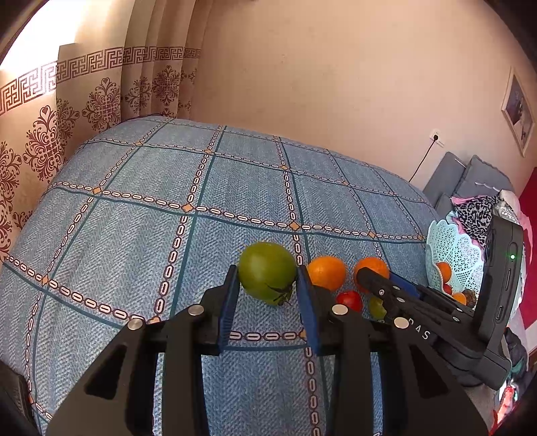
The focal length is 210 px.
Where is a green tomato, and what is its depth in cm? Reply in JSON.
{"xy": [266, 272], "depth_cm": 10.8}
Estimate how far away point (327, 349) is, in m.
0.06
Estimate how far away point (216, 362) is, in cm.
12.7
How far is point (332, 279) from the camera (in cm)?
18.2
